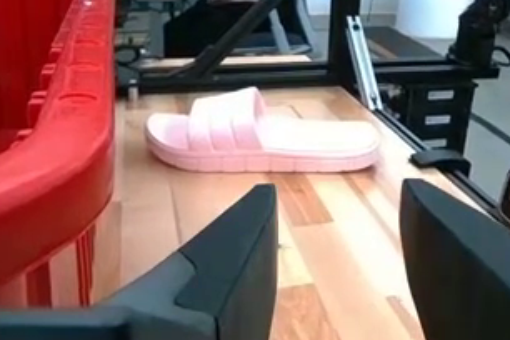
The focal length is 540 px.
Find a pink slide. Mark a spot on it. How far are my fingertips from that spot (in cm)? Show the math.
Where the fingertips would meet: at (346, 208), depth ≈ 11.0 cm
Pink slide: at (227, 139), depth ≈ 56.4 cm
Ahead = object depth - fingertip depth = 56.4 - 11.0 = 45.4 cm
Right of the fingertips ≈ -8.1 cm
Down from the fingertips ≈ 0.7 cm
Total distance = √(ahead² + right² + down²) = √(45.4² + (-8.1)² + 0.7²) = 46.1 cm
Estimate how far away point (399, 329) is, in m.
0.36
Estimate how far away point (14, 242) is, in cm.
9.7
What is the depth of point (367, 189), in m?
0.54
